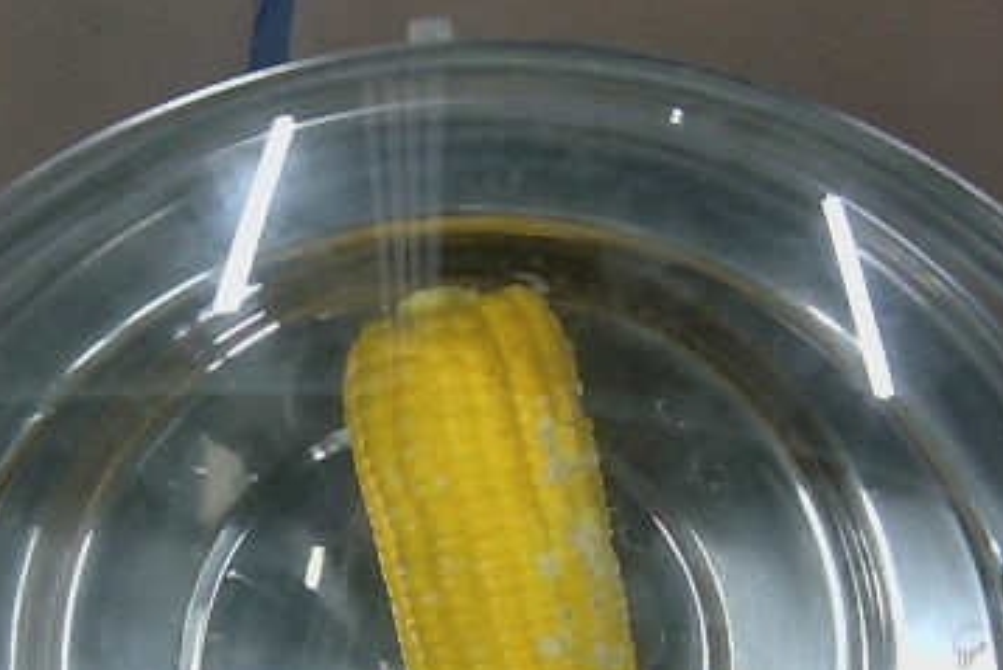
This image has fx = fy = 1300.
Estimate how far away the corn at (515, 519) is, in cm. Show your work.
True size ≈ 4.8 cm
Endpoints: (377, 546), (602, 503)
Apparent size = sqrt((602 - 377)^2 + (546 - 503)^2) = 229 px
Depth = focal length * true size / apparent size = 1300 * 4.8 / 229 = 27.2 cm
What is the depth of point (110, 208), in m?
0.206
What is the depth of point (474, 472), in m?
0.256
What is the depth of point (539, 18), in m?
0.338
